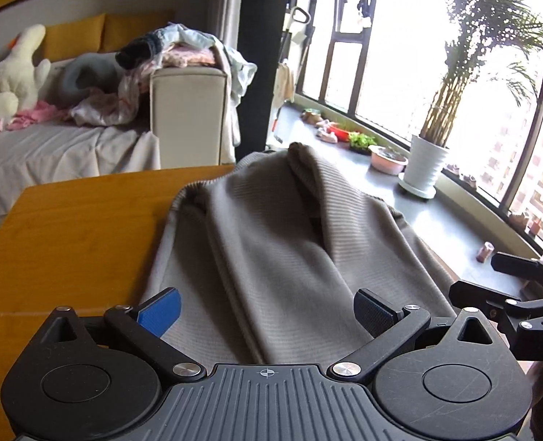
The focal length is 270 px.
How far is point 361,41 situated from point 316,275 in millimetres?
3207

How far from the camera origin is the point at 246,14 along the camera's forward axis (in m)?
1.007

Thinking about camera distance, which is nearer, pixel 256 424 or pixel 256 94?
pixel 256 424

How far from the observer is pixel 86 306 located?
18.8 centimetres

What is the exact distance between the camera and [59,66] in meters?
0.857

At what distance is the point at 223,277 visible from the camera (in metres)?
0.220

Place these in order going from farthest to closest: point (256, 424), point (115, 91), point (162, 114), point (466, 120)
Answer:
point (466, 120)
point (115, 91)
point (162, 114)
point (256, 424)

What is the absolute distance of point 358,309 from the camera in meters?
0.127

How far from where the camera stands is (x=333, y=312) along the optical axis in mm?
203

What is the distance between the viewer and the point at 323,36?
310.7 cm

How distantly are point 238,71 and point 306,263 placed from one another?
97.5 cm

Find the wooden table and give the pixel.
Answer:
(69, 239)

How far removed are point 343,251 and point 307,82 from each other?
4.090 meters

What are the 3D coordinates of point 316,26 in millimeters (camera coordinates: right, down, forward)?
(675, -2836, 3177)

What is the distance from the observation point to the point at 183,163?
0.857 meters

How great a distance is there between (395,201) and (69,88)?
2.014m

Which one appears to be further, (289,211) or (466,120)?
(466,120)

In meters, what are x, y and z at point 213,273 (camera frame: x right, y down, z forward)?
(-0.052, 0.048, 0.239)

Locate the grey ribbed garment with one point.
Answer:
[283,247]
